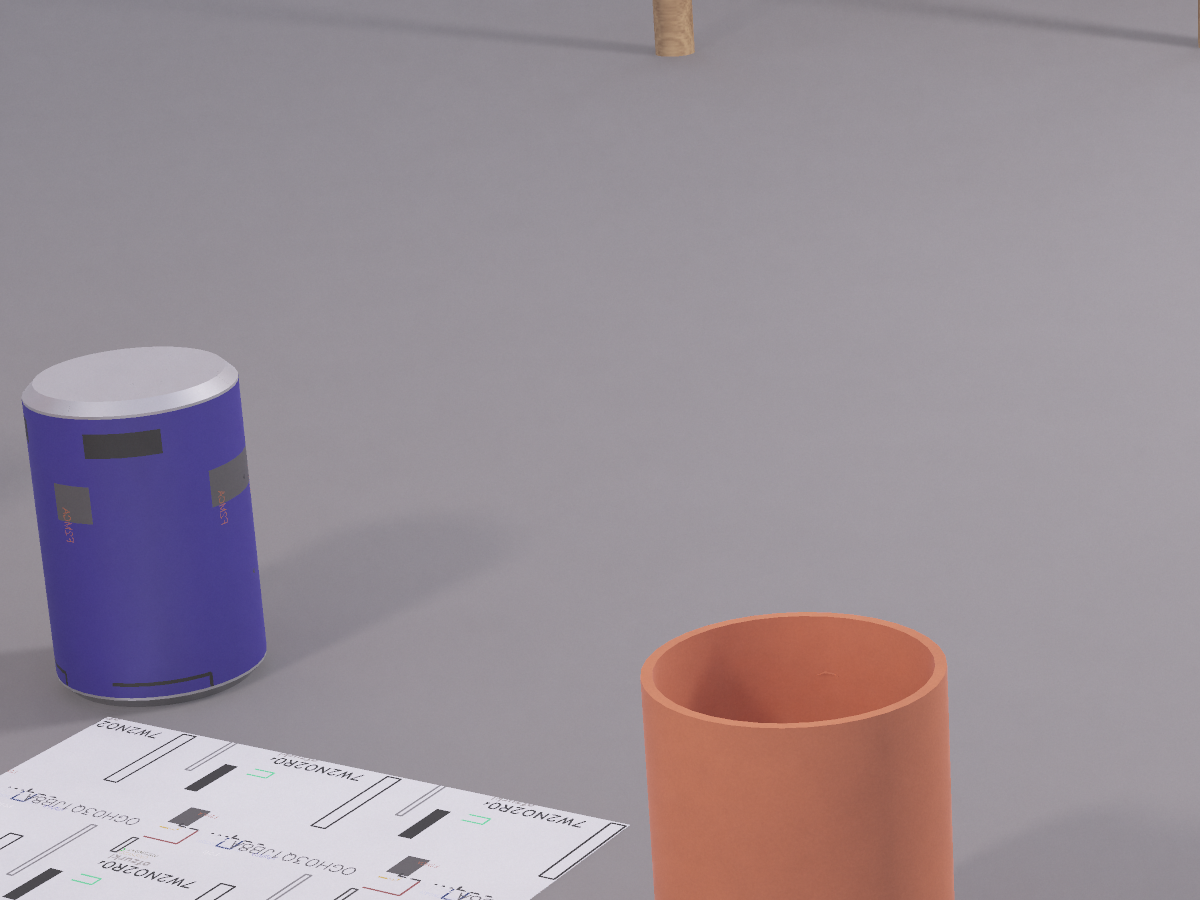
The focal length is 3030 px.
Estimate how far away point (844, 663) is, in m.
0.80
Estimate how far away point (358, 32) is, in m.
2.32
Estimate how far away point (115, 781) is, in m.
0.98
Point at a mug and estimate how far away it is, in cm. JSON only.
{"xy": [799, 779], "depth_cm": 73.4}
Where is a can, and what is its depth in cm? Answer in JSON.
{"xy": [145, 525], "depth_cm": 101.8}
